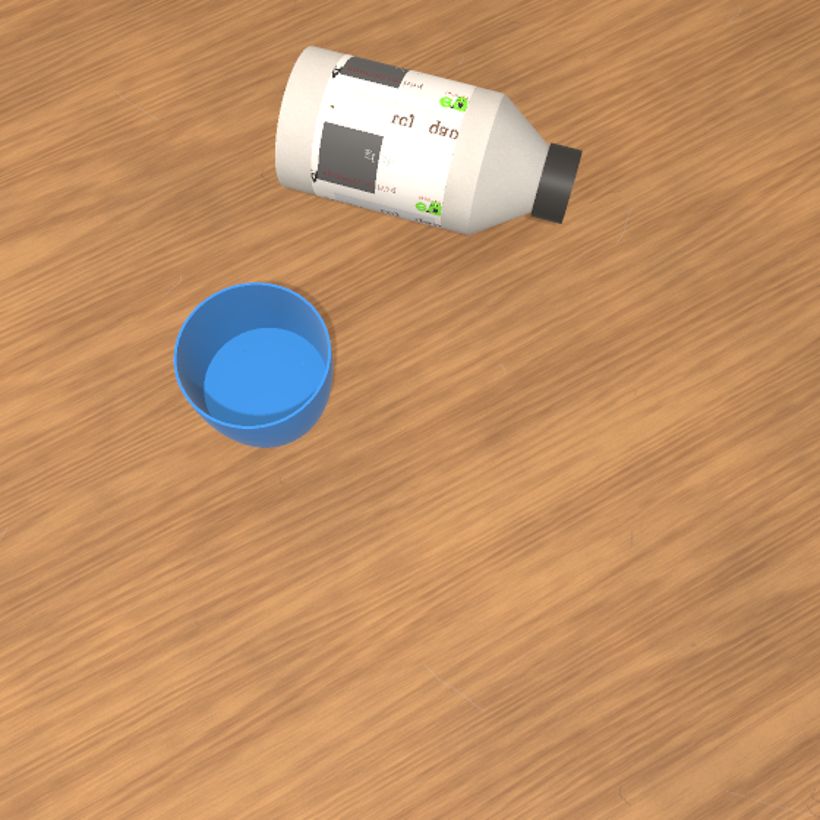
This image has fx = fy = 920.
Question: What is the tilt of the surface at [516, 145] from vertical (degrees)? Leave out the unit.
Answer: 55

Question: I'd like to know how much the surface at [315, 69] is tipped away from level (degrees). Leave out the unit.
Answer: 10

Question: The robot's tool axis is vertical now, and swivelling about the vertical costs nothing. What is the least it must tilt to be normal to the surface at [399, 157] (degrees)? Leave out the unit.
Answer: 43

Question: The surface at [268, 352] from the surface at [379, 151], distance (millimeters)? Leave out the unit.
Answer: 91

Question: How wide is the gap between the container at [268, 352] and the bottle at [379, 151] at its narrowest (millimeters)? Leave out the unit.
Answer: 51

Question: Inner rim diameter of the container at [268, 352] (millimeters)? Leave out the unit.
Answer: 56

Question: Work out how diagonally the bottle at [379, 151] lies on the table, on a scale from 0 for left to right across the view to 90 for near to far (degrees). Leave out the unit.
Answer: 17

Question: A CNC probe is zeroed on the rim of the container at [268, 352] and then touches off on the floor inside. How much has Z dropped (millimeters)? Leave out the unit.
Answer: 34

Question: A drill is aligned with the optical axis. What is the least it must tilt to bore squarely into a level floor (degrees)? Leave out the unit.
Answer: 18

